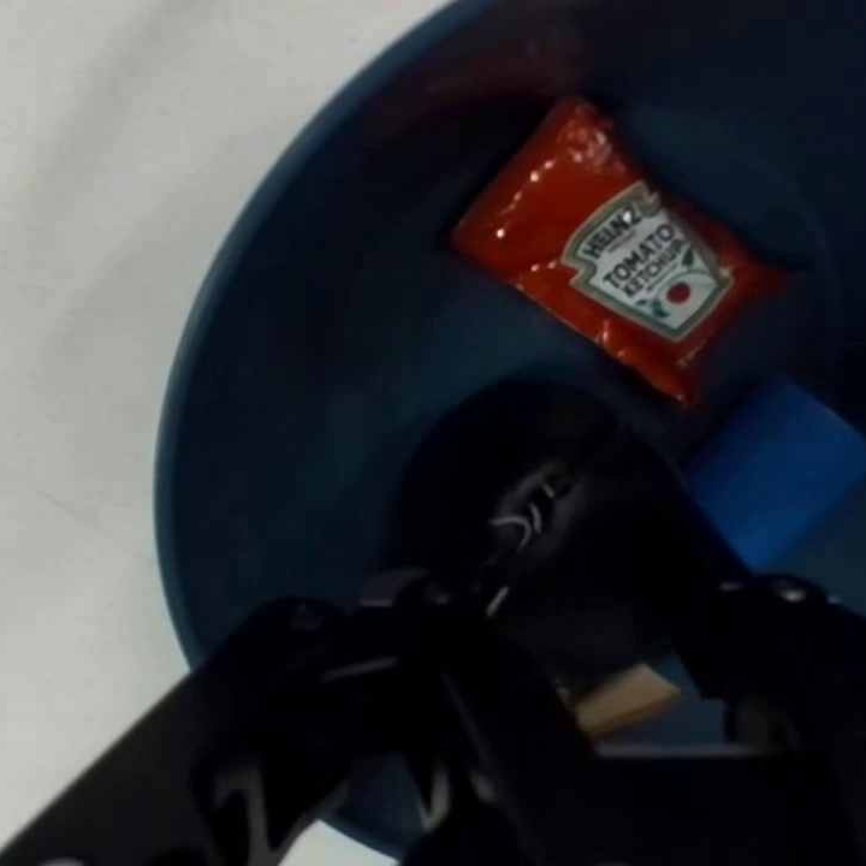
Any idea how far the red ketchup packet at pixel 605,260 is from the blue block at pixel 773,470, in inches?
Just about 2.3 in.
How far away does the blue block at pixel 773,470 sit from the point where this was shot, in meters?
Maybe 0.190 m.
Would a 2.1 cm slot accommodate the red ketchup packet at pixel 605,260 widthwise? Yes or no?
no
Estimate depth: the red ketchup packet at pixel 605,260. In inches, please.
That's 6.9 in.
